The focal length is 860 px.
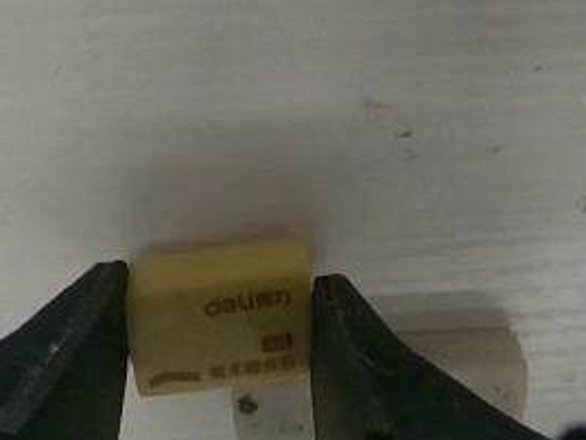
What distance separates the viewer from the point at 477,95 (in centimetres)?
14.2

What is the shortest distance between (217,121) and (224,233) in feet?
0.07

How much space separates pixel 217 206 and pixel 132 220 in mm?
15

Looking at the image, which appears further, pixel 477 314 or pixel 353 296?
pixel 477 314

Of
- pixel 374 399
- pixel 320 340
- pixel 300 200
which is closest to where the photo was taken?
pixel 374 399

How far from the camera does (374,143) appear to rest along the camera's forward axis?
0.479ft

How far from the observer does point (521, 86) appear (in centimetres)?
14.2

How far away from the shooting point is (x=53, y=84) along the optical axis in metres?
0.14

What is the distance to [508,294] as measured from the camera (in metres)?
0.16

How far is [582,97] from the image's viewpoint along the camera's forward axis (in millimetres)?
144

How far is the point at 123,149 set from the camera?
144 millimetres

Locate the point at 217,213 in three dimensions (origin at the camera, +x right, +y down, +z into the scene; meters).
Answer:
(-0.013, -0.001, 0.151)

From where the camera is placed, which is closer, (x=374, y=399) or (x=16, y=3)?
(x=374, y=399)

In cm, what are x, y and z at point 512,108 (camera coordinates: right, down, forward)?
(3.7, -1.9, 14.4)

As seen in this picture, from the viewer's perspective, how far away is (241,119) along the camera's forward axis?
0.14 m

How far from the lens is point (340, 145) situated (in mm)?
146

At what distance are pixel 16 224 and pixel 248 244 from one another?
0.137 ft

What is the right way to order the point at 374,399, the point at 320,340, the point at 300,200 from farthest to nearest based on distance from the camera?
the point at 300,200, the point at 320,340, the point at 374,399

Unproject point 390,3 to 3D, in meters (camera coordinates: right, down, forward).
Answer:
(0.015, -0.034, 0.134)

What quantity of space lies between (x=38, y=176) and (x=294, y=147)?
0.04 meters

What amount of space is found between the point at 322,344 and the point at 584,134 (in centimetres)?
6.2

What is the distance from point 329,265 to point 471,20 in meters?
0.05

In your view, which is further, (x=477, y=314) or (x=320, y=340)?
(x=477, y=314)
